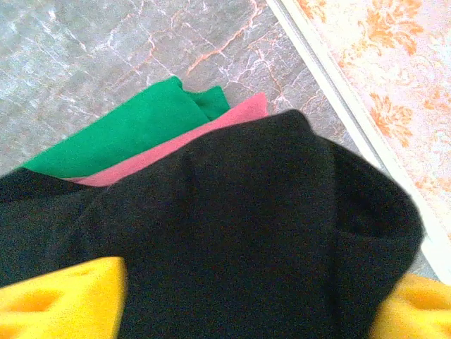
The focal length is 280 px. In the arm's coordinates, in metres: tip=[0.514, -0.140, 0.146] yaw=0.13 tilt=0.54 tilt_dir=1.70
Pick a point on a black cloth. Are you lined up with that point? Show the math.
Black cloth: at (262, 232)
Spot straight below the gripper: (229, 271)
Offset right in the image ≈ 0.010 m
Offset up in the image ≈ 0.014 m
Image right, in the arm's axes = (cos(yaw), sin(yaw)) = (cos(0.13), sin(0.13)) = (0.992, 0.130)
Image up, in the arm's axes = (-sin(yaw), cos(yaw)) = (-0.130, 0.992)
Move = offset right · image right + offset up · image up = 0.010 · (0.992, 0.130) + 0.014 · (-0.130, 0.992) = (0.008, 0.015) m
New position = tip + move = (0.514, -0.140) + (0.008, 0.015) = (0.522, -0.125) m
Distance to move = √(0.008² + 0.015²) = 0.017 m
Lined up (within 0.02 m)? 0.017 < 0.02, so yes
